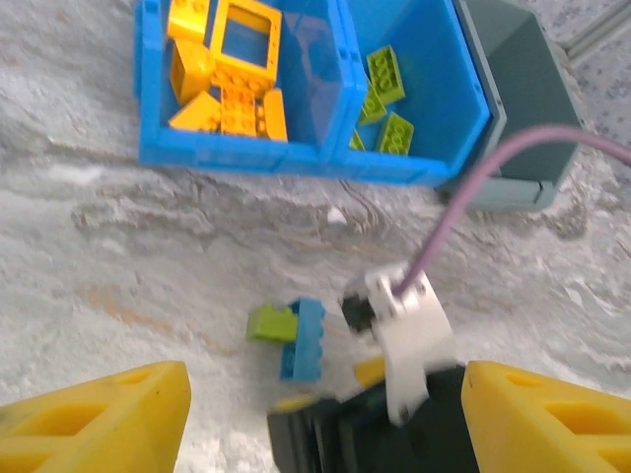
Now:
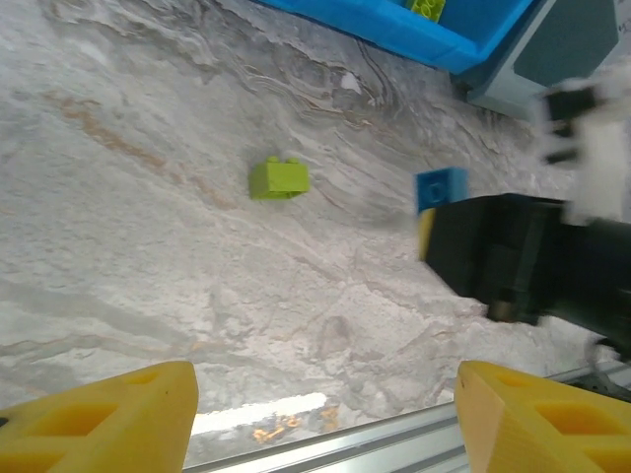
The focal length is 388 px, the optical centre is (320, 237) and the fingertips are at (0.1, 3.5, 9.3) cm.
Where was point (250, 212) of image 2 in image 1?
[253, 354]
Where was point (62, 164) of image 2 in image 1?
[89, 343]
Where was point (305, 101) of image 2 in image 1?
[295, 242]
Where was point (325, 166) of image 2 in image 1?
[320, 297]
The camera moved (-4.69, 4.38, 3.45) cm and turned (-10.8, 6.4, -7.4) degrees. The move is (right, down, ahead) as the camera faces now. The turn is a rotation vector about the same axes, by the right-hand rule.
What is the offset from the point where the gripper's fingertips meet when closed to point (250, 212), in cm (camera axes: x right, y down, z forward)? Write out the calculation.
Match in image 1: (253, 354)
Lens distortion: small
Without the rotation = (253, 354) rotated by (10.8, -6.4, 7.4) degrees = (201, 268)
Parallax in y = 268 - 212 = 56 px
Pixels from centre = 268 - 237 = 31 px
Depth = (focal length × move down - pixels from centre × move ahead) / parallax = (388 × 4.38 - 31 × 3.45) / 56 = (1699.44 - 106.95) / 56 = 1592.49 / 56 = 28.4 cm
Right of the camera = (x - centre x) × depth / focal length = (250 - 320) × 28.4 / 388 = -5.1 cm
Down from the camera = (y - centre y) × depth / focal length = (212 - 237) × 28.4 / 388 = -1.8 cm
Offset = (right, down, depth) - fingertips = (-5.1, -1.8, 28.4) - (0.1, 3.5, 9.3) = (-5.2, -5.3, 19.1) cm
Between the fingers? no
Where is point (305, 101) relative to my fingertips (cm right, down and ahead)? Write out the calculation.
Match in image 1: (295, 242)
Lens distortion: small
Without the rotation = (295, 242) rotated by (10.8, -6.4, 7.4) degrees = (255, 162)
Parallax in y = 162 - 101 = 61 px
Pixels from centre = 162 - 237 = -75 px
Depth = (focal length × move down - pixels from centre × move ahead) / parallax = (388 × 4.38 - (-75) × 3.45) / 61 = (1699.44 - (-258.75)) / 61 = 1958.19 / 61 = 32.1 cm
Right of the camera = (x - centre x) × depth / focal length = (305 - 320) × 32.1 / 388 = -1.2 cm
Down from the camera = (y - centre y) × depth / focal length = (101 - 237) × 32.1 / 388 = -11.3 cm
Offset = (right, down, depth) - fingertips = (-1.2, -11.3, 32.1) - (0.1, 3.5, 9.3) = (-1.3, -14.8, 22.8) cm
Between the fingers? no
